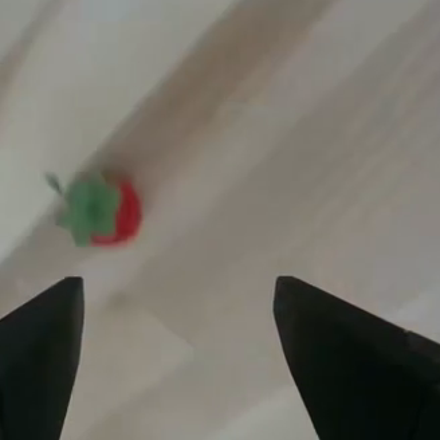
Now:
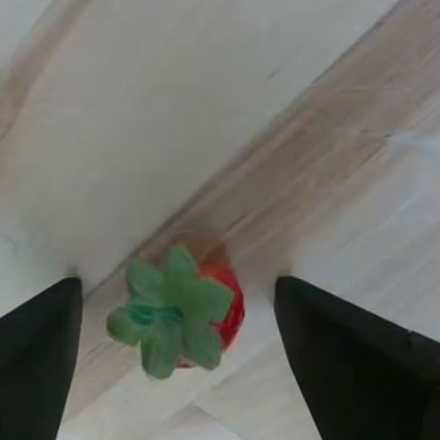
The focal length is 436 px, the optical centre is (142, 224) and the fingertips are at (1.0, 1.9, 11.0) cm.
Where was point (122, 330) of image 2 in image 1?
[63, 222]
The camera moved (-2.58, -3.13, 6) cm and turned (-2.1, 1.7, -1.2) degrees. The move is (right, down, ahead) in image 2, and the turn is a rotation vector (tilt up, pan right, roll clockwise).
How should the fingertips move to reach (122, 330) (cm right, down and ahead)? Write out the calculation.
Same point in image 1: (63, 222)
Lens distortion: small
Corrected for the turn = (63, 222) rotated by (2.1, -1.7, 1.2) degrees = (50, 204)
Shift in y = 204 − 330 = -126 px
Pixels from centre = 204 − 224 = -20 px
Depth = (focal length × move down − pixels from centre × move ahead) ÷ shift = (436 × (-3.13) − (-20) × 6) ÷ (-126) = (-1364.68 − (-120)) ÷ (-126) = -1244.68 ÷ (-126) = 9.9 cm
Right of the camera = (x − centre x) × depth ÷ focal length = (122 − 142) × 9.9 ÷ 436 = -0.5 cm
Down from the camera = (y − centre y) × depth ÷ focal length = (330 − 224) × 9.9 ÷ 436 = 2.4 cm
From the fingertips = (right, down, depth) − fingertips = (-0.5, 2.4, 9.9) − (1.0, 1.9, 11.0) = (-1.5, 0.5, -1.1) cm
Between the fingers? yes
